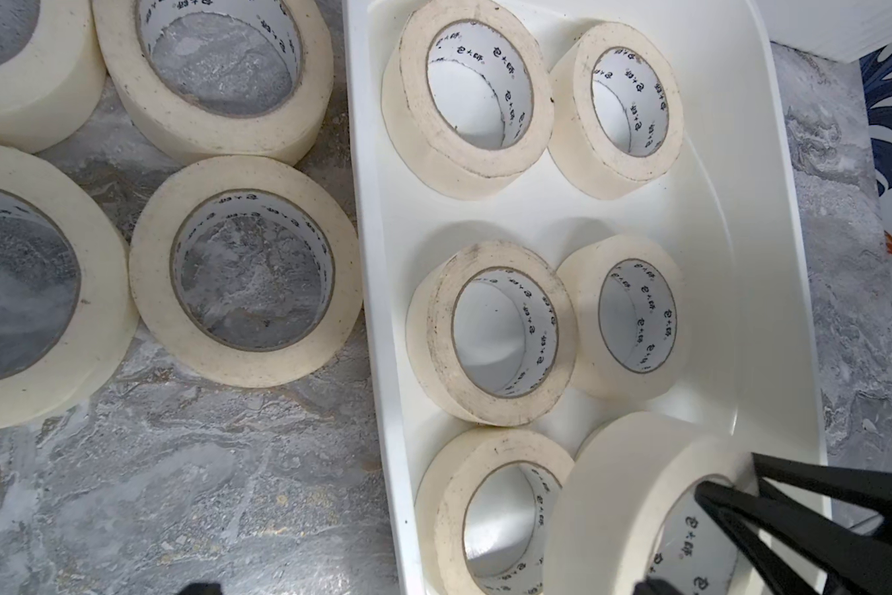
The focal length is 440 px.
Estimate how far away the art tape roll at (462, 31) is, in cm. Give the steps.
Actual span ≈ 12.1 cm
Edges: (395, 148), (536, 42)
Span in the image = √((536 − 395)² + (148 − 42)²) = 176 px
Depth = focal length × actual span ÷ span in the image = 440 × 12.1 ÷ 176 = 30.2 cm
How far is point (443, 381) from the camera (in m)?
0.263
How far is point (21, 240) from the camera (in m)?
0.222
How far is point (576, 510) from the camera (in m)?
0.212
